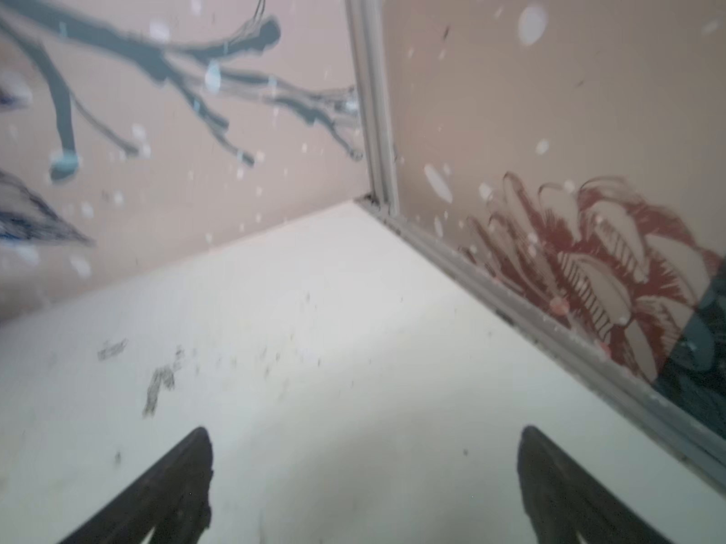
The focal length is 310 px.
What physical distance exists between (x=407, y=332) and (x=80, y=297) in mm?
432

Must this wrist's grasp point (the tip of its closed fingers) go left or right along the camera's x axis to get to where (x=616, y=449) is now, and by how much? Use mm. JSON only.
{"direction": "right", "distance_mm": 147}

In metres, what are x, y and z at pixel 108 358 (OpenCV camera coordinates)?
(-0.252, 0.080, 0.306)

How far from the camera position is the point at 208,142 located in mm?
428

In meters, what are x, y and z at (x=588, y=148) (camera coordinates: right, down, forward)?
(0.166, -0.086, 0.222)

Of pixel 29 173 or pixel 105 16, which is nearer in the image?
pixel 105 16

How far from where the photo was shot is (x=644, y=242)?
0.699 feet

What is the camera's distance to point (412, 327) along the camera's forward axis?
0.905 ft

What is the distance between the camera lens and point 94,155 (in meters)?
0.39

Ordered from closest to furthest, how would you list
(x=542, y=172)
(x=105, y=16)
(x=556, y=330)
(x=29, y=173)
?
(x=542, y=172)
(x=556, y=330)
(x=105, y=16)
(x=29, y=173)

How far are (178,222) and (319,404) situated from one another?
36.7 centimetres

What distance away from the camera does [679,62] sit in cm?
16.3

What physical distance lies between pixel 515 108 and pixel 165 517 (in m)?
0.32

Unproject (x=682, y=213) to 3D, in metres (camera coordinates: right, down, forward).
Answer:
(0.198, -0.034, 0.187)

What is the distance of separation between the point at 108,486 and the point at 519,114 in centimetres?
40.8

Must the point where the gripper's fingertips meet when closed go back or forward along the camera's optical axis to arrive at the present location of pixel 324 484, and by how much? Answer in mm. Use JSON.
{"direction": "forward", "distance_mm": 93}

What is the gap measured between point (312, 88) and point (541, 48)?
1.049ft

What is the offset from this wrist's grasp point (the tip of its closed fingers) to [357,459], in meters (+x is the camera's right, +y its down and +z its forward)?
(-0.003, 0.063, 0.101)

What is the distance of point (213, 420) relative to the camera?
23.4cm

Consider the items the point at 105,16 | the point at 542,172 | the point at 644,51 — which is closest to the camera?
the point at 644,51

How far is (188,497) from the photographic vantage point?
83 mm

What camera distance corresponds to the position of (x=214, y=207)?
46.6 cm

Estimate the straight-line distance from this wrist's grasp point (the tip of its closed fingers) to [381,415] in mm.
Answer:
130

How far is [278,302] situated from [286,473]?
168mm

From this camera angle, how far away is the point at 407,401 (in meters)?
0.22

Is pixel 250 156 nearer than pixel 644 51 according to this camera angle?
No
